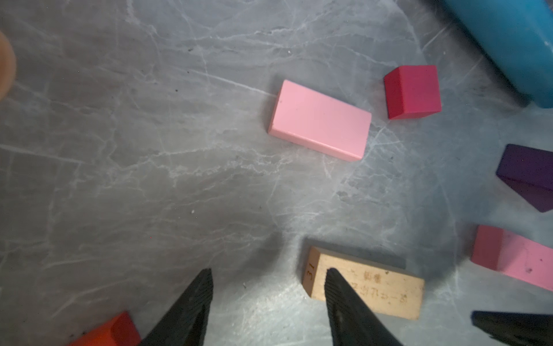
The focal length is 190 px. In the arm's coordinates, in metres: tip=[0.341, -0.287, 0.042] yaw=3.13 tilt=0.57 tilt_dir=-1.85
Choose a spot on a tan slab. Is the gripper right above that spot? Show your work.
Tan slab: at (371, 287)
Going straight down, the gripper lands at: (260, 260)
Offset right in the picture ≈ 0.066 m
Offset up in the picture ≈ -0.015 m
Picture right, in the arm's axes = (cos(yaw), sin(yaw)) = (cos(3.13), sin(3.13)) = (-1.000, 0.012)
Picture up, in the arm's axes = (-sin(yaw), cos(yaw)) = (-0.012, -1.000)
Move = offset right × picture right + offset up × picture up = 0.066 × (-1.000, 0.012) + (-0.015) × (-0.012, -1.000) = (-0.066, 0.016) m
Goal = tip + move = (0.341, -0.287) + (-0.066, 0.016) = (0.275, -0.271) m
Distance to move = √((-0.066)² + 0.016²) = 0.068 m
Lined up (within 0.02 m)? 0.068 ≥ 0.02, so no
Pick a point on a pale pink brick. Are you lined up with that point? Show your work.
Pale pink brick: at (320, 120)
Going straight down, the gripper lands at: (260, 260)
Offset right in the picture ≈ 0.033 m
Offset up in the picture ≈ 0.080 m
Picture right, in the arm's axes = (cos(yaw), sin(yaw)) = (cos(3.13), sin(3.13)) = (-1.000, 0.012)
Picture up, in the arm's axes = (-sin(yaw), cos(yaw)) = (-0.012, -1.000)
Move = offset right × picture right + offset up × picture up = 0.033 × (-1.000, 0.012) + 0.080 × (-0.012, -1.000) = (-0.034, -0.080) m
Goal = tip + move = (0.341, -0.287) + (-0.034, -0.080) = (0.307, -0.367) m
Distance to move = √((-0.034)² + (-0.080)²) = 0.087 m
Lined up (within 0.02 m)? 0.087 ≥ 0.02, so no
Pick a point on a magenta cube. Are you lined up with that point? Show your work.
Magenta cube: at (411, 91)
Going straight down, the gripper lands at: (260, 260)
Offset right in the picture ≈ 0.099 m
Offset up in the picture ≈ 0.102 m
Picture right, in the arm's axes = (cos(yaw), sin(yaw)) = (cos(3.13), sin(3.13)) = (-1.000, 0.012)
Picture up, in the arm's axes = (-sin(yaw), cos(yaw)) = (-0.012, -1.000)
Move = offset right × picture right + offset up × picture up = 0.099 × (-1.000, 0.012) + 0.102 × (-0.012, -1.000) = (-0.100, -0.101) m
Goal = tip + move = (0.341, -0.287) + (-0.100, -0.101) = (0.241, -0.388) m
Distance to move = √((-0.100)² + (-0.101)²) = 0.142 m
Lined up (within 0.02 m)? 0.142 ≥ 0.02, so no
